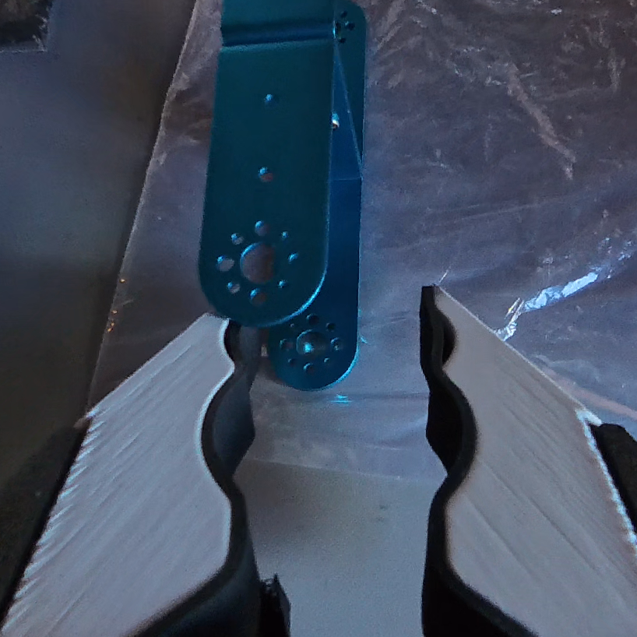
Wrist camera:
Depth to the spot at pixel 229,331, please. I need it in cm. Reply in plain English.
The spot at pixel 229,331 sits 11.7 cm from the camera.
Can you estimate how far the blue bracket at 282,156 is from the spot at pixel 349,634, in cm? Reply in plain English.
The vector from the spot at pixel 349,634 to the blue bracket at 282,156 has a length of 11.2 cm.
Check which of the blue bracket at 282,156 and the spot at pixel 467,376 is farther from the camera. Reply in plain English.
Comparing the blue bracket at 282,156 with the spot at pixel 467,376, the object at greater depth is the blue bracket at 282,156.
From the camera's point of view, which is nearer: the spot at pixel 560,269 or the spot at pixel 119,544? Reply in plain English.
Comparing the spot at pixel 560,269 and the spot at pixel 119,544, the smaller distance from the camera belongs to the spot at pixel 119,544.
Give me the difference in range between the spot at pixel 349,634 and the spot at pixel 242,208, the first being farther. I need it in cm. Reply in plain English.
Measured from the camera, the spot at pixel 349,634 sits behind the spot at pixel 242,208 by 2.3 cm.
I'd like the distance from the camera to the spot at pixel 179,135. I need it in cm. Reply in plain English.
In this image, the depth of the spot at pixel 179,135 is roughly 20.3 cm.
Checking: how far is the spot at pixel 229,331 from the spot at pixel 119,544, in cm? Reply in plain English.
The spot at pixel 229,331 and the spot at pixel 119,544 are 5.0 cm apart.
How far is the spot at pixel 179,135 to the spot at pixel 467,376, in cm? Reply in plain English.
Taking depth into account, the spot at pixel 179,135 and the spot at pixel 467,376 are 13.8 cm apart.
